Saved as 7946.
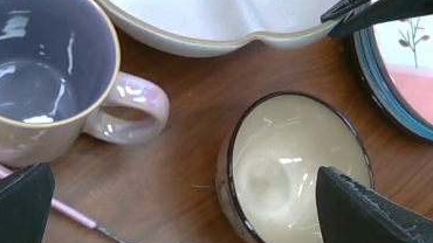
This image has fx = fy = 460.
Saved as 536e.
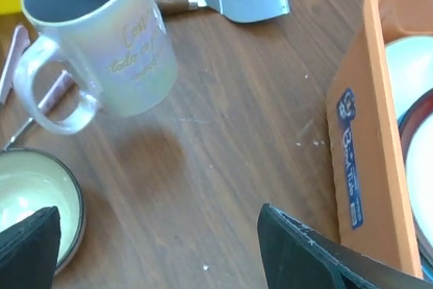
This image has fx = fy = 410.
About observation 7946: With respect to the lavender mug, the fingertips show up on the right side of the frame.
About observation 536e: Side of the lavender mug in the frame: left.
